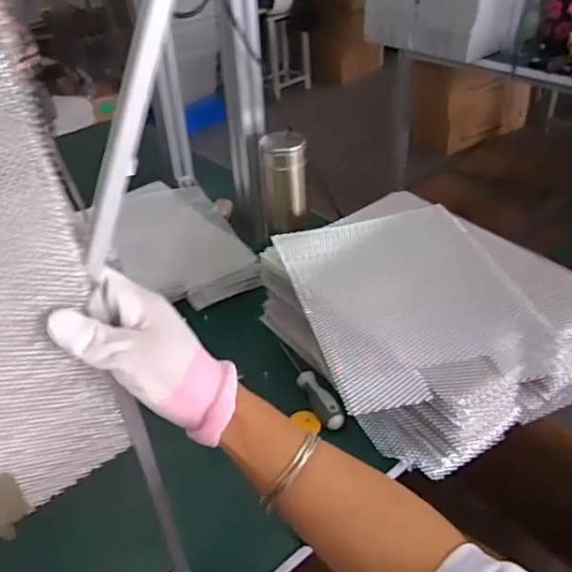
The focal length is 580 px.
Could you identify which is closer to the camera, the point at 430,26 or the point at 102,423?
the point at 102,423

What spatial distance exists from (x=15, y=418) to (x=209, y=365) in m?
0.121

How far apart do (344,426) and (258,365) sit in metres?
0.152

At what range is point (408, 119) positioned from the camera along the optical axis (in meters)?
2.033

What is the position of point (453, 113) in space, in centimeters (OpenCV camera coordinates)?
(80.0, -82.3, 277.0)

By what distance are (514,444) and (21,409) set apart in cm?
67.5

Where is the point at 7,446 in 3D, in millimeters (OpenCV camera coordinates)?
(-171, 99, 353)

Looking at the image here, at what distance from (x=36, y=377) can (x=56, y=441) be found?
0.186 feet

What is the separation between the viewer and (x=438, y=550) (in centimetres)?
36.9

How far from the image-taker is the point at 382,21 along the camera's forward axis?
186.3 centimetres

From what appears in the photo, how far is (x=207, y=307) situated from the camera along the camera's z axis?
2.771 feet

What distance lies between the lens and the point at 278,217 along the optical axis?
91.1 centimetres

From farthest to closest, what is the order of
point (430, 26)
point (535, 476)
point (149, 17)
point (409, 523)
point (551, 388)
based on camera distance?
1. point (430, 26)
2. point (535, 476)
3. point (551, 388)
4. point (409, 523)
5. point (149, 17)

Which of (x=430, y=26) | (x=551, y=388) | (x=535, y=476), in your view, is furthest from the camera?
(x=430, y=26)

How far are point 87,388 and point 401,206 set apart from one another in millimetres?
585

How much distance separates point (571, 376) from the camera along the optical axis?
2.220ft

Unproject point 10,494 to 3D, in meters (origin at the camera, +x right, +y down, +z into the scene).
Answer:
(-0.173, 0.131, 0.360)

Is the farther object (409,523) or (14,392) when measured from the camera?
(409,523)

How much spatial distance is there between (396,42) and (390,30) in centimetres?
5.1

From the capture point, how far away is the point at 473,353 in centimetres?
58.1

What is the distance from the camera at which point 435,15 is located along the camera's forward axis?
1694mm

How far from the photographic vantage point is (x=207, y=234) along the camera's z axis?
0.889 metres

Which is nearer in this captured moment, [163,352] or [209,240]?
[163,352]
